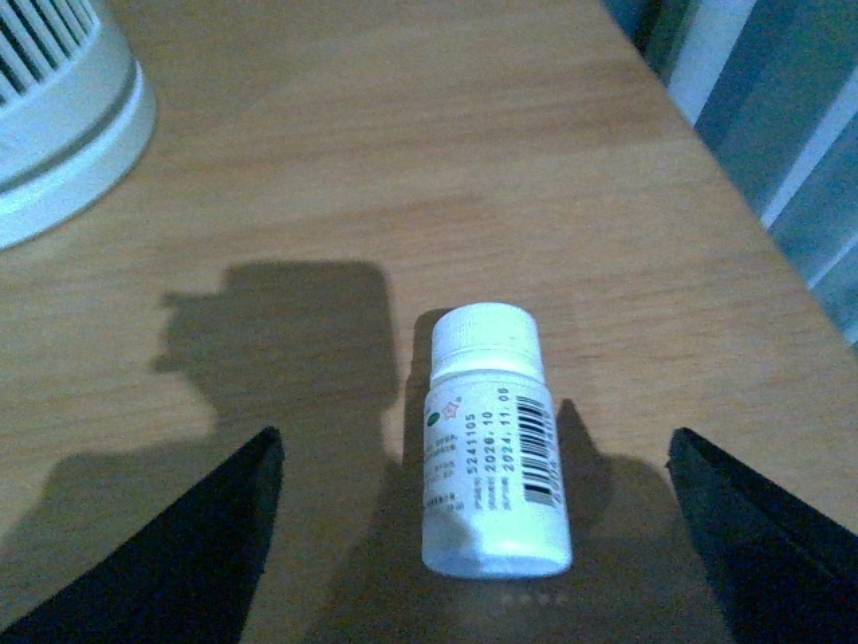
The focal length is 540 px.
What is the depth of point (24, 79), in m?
0.163
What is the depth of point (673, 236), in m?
0.175
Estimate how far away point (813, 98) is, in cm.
33.5
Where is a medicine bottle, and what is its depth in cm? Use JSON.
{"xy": [489, 442], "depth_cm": 11.1}
